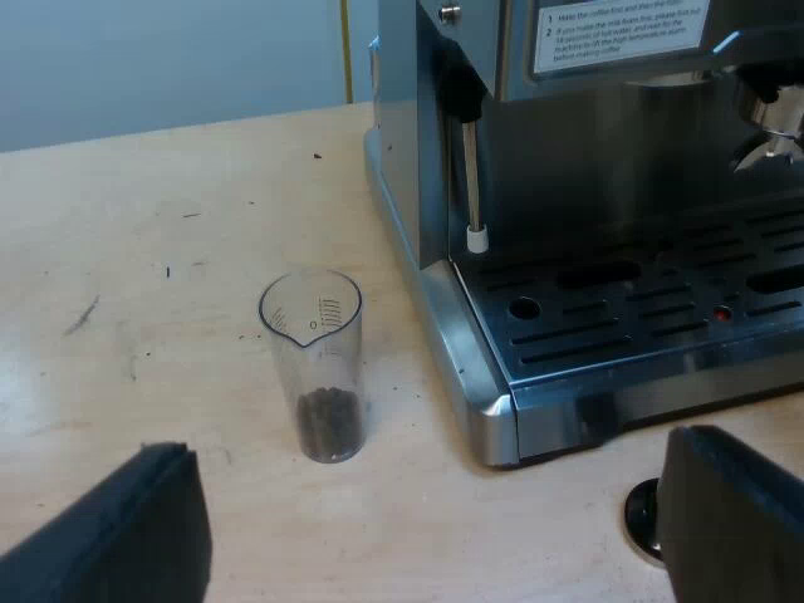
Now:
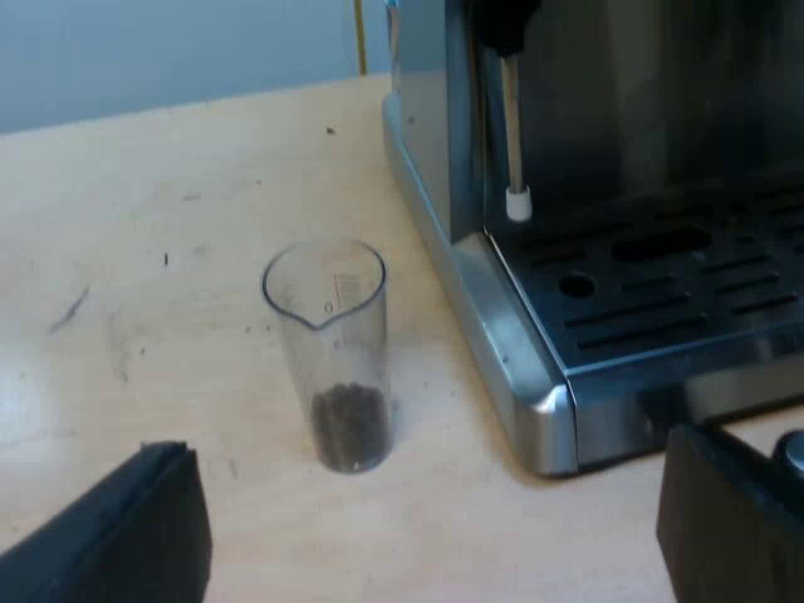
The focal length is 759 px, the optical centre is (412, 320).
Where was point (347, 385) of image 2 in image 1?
[327, 389]
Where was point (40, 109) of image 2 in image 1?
[41, 118]
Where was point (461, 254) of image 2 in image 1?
[428, 278]
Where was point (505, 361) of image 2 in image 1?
[461, 372]
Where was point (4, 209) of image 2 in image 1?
[20, 221]
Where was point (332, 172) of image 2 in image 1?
[318, 196]
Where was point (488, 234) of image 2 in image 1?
[452, 261]
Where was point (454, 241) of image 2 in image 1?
[422, 267]
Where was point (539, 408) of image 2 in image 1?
[487, 413]
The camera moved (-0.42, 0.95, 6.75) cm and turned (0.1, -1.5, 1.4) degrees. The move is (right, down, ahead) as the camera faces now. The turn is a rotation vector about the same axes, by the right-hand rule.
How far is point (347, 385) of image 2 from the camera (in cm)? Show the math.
Same point in image 1: (327, 389)
Lens distortion: small
With the camera's turn undone = (327, 389) rotated by (-0.1, 1.5, -1.4) degrees = (349, 392)
Disparity in y = 392 - 385 = 7 px, too small to triangulate
Depth ~ 32.9 cm
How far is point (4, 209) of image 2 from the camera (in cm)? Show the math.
Same point in image 1: (20, 221)
Lens distortion: small
With the camera's turn undone = (20, 221) rotated by (-0.1, 1.5, -1.4) degrees = (43, 233)
Disparity in x = 43 - 4 = 39 px
Pixels from centre = 43 - 412 = -369 px
Depth = (focal length * move right - pixels from centre * move ahead) / disparity = (759 * (-0.42) - (-369) * 6.75) / 39 = (-318.78 - (-2490.75)) / 39 = 2171.97 / 39 = 55.7 cm
